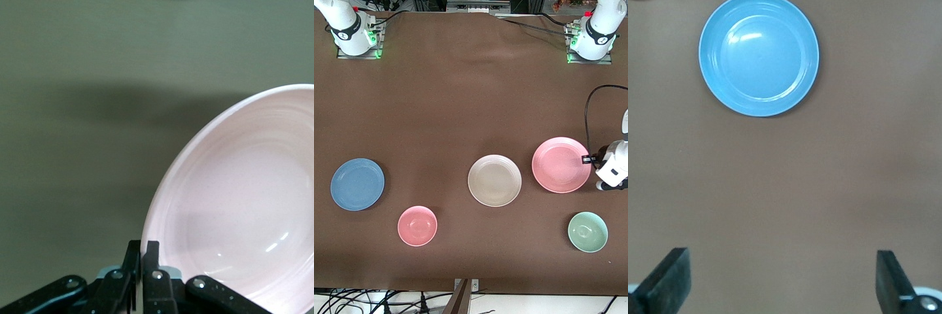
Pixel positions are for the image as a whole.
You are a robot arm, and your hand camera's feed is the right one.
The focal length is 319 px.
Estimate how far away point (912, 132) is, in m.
0.567
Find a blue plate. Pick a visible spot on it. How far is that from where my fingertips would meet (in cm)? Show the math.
Where the fingertips would meet: at (786, 257), depth ≈ 16.4 cm
Blue plate: at (759, 54), depth ≈ 54.0 cm
Ahead = object depth - fingertip depth = 54.0 - 16.4 = 37.6 cm
Right of the fingertips ≈ -7.0 cm
Down from the fingertips ≈ -20.9 cm
Distance = √(ahead² + right² + down²) = √(37.6² + (-7.0)² + (-20.9)²) = 43.6 cm
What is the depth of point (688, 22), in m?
0.537
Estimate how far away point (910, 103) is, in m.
0.558
